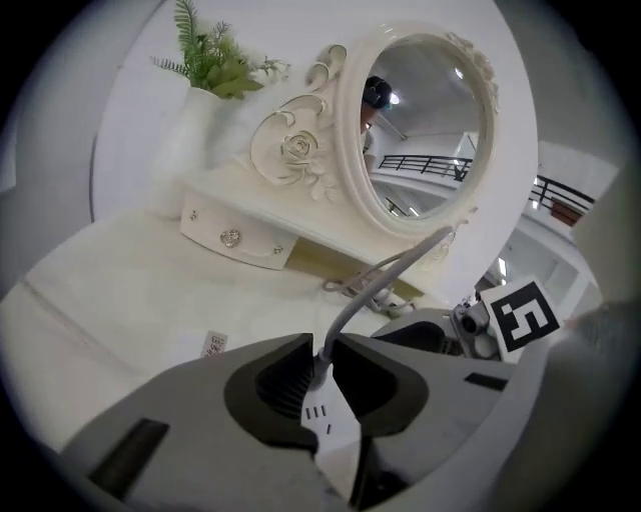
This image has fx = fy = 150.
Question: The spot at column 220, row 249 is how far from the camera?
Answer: 19.0 centimetres

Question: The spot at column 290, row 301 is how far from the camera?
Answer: 20.4 centimetres

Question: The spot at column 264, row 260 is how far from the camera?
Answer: 21.8 centimetres

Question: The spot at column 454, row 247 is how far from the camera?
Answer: 44.9 centimetres

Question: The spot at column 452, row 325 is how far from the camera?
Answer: 13.1 centimetres

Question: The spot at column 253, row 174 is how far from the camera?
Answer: 24.7 centimetres

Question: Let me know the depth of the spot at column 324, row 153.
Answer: 25.4 centimetres

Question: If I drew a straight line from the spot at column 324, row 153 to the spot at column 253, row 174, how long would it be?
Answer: 13.8 centimetres

